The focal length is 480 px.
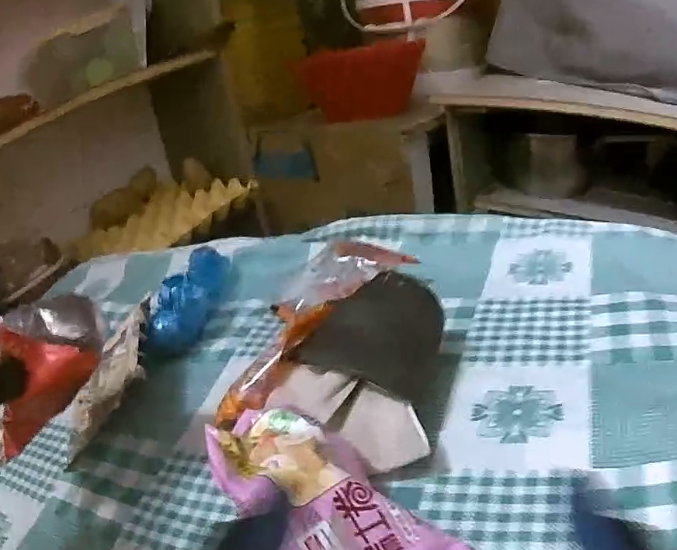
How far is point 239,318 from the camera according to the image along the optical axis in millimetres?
381

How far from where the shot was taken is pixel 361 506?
0.17 m

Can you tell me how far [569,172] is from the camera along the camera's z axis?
0.75m

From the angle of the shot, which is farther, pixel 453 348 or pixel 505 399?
pixel 453 348

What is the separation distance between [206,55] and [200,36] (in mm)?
40

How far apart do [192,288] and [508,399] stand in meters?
0.24

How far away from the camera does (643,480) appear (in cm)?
17.5

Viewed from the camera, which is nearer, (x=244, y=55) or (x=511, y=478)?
(x=511, y=478)

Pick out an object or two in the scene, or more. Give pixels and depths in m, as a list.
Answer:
- blue crumpled bag (189, 299): 0.349 m
- dark grey wrapper (383, 337): 0.252 m
- pink wrapper (341, 516): 0.168 m

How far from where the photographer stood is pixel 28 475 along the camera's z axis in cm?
28.1

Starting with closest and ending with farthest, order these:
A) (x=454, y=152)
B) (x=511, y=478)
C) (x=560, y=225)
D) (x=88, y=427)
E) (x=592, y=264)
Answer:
(x=511, y=478) → (x=88, y=427) → (x=592, y=264) → (x=560, y=225) → (x=454, y=152)

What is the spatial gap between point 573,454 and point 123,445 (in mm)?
278

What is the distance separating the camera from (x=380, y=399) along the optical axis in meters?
0.23

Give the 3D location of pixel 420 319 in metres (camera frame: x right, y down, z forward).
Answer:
(0.045, 0.024, 0.261)

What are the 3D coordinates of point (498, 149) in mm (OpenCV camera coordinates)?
(286, -240, 830)

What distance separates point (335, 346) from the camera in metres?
0.26

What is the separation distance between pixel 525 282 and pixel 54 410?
0.32 metres

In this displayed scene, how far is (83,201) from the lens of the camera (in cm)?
87.0
